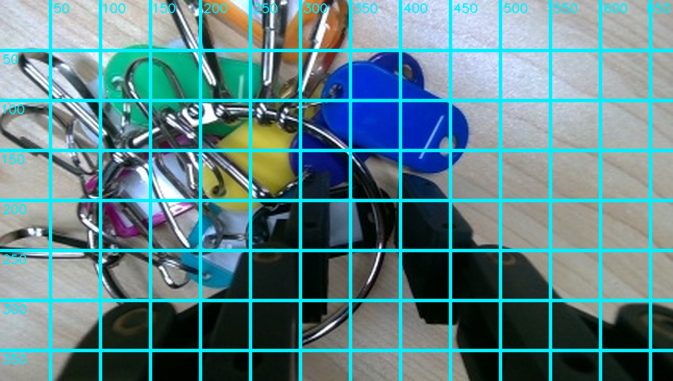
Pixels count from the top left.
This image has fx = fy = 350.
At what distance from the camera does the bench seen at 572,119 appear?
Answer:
Approximately 109 mm
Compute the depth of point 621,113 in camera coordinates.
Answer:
Approximately 109 mm
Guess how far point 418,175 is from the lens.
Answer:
Approximately 106 mm
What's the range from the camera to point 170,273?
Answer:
Approximately 114 mm
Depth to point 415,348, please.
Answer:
Approximately 127 mm
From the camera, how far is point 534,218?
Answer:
Approximately 116 mm
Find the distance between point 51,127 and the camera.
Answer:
Approximately 104 mm
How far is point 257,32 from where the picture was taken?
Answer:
Approximately 96 mm
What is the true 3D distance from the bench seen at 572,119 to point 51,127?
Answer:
Approximately 162 mm
